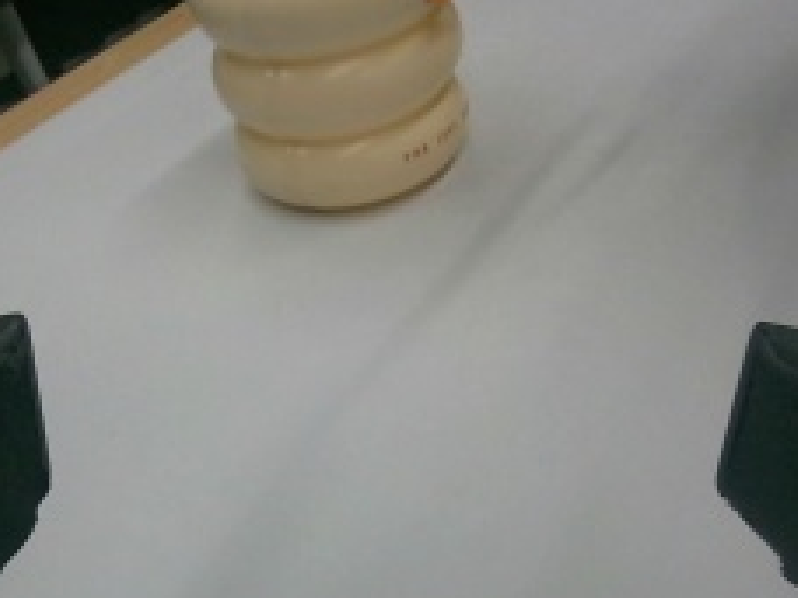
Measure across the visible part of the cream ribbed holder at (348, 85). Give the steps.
True size ≈ 10.0 cm
Edge pixels: (215, 87), (460, 87)
Apparent size = 460 - 215 = 245 px
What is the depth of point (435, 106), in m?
0.304
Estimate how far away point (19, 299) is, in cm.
32.8
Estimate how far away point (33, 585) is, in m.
0.219
